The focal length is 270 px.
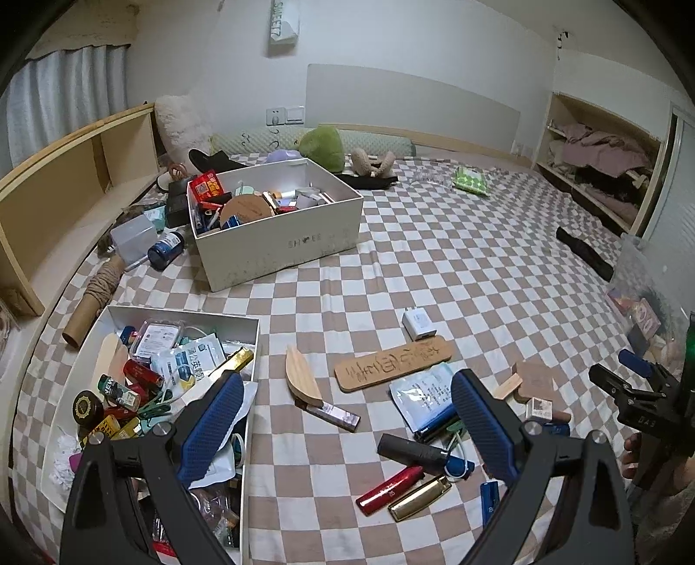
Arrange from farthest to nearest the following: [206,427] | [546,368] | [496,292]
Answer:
1. [496,292]
2. [546,368]
3. [206,427]

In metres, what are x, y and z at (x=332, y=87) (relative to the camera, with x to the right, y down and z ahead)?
(-0.053, -0.922, 0.898)

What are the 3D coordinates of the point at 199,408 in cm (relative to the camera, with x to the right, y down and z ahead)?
(-5.2, 3.9, 7.9)

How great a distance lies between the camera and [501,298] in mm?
459

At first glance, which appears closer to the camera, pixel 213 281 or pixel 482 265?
pixel 213 281

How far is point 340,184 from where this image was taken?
52.1 cm

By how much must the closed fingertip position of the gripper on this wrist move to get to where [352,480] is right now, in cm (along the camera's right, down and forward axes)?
(0.8, 15.9, 10.7)

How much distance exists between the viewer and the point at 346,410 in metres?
0.30

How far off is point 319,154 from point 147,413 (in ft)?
2.72

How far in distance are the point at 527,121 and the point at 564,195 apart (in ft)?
1.66

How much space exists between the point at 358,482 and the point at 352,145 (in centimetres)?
113.9

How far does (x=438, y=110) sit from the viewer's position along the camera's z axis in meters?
1.01

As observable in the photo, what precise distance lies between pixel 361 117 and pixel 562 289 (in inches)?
42.05

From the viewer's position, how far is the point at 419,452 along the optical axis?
0.802 feet

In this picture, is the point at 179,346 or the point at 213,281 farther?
the point at 213,281

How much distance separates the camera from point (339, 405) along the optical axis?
0.30m

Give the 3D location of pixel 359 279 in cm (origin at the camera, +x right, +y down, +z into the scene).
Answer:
(2.5, -3.3, 47.2)

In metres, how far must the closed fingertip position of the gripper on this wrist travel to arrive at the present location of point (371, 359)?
0.22

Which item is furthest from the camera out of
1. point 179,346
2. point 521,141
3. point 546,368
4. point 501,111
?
point 521,141

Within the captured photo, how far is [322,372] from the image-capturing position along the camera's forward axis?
33.5cm

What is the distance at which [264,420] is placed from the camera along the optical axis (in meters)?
0.28

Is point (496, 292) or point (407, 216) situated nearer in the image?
point (496, 292)

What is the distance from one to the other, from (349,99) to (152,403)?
1.26m

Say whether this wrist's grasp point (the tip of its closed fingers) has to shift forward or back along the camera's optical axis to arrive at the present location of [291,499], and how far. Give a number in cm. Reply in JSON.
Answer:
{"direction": "forward", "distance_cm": 8.2}

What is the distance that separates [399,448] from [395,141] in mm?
1167

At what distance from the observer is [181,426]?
0.226 feet

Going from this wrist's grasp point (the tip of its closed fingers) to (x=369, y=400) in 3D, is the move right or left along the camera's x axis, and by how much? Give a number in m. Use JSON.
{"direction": "right", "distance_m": 0.031}
